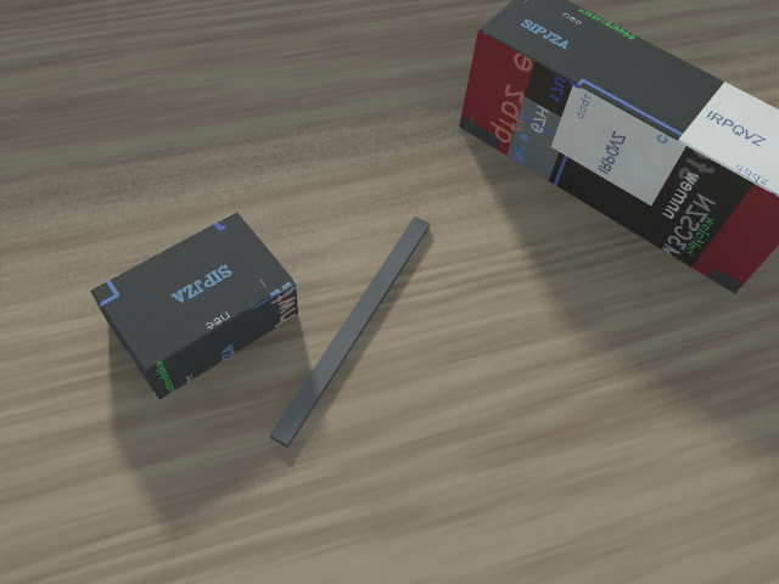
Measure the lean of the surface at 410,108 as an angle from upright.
90 deg

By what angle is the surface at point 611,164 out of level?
90 deg

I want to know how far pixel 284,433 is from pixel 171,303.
8.2 cm

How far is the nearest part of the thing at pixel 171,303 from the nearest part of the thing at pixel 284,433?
2.4 cm

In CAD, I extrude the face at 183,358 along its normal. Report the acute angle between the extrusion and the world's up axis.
90 deg

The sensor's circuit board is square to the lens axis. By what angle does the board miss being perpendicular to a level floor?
58 deg

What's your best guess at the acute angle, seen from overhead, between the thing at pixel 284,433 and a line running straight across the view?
62 deg

